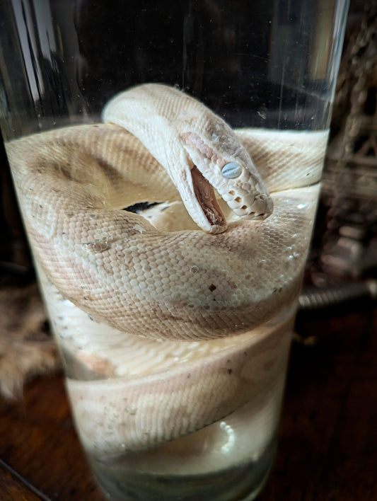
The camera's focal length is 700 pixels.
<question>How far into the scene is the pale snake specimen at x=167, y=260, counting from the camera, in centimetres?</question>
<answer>32.0</answer>
